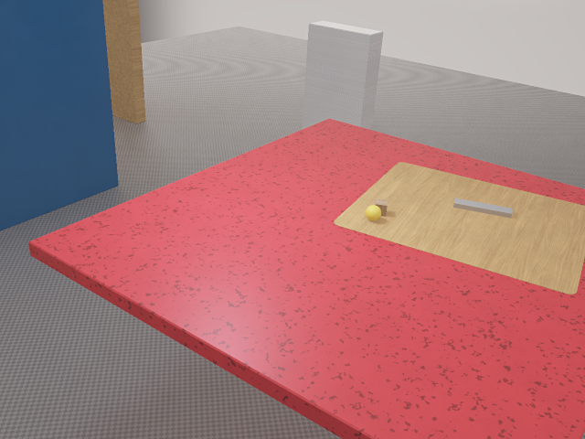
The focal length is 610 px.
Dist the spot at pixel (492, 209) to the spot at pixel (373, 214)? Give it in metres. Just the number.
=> 0.25
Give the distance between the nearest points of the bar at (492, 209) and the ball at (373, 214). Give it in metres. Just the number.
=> 0.17
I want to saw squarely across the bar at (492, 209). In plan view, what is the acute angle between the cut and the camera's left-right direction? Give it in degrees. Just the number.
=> 73
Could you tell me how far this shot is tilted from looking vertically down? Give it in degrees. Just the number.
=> 62
